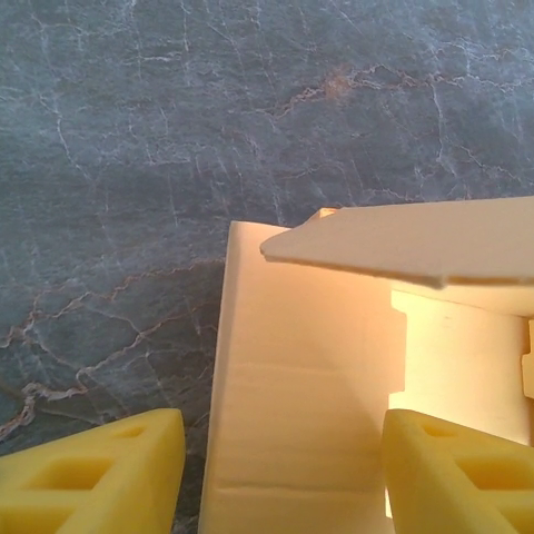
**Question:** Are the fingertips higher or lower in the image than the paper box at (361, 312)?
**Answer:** In the image, the fingertips appear lower than the paper box at (361, 312).

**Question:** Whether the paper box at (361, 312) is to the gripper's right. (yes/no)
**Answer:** Yes.

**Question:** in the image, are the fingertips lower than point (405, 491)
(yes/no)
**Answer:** No.

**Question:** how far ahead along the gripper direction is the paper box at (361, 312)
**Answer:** Estimated 0.019 meters.

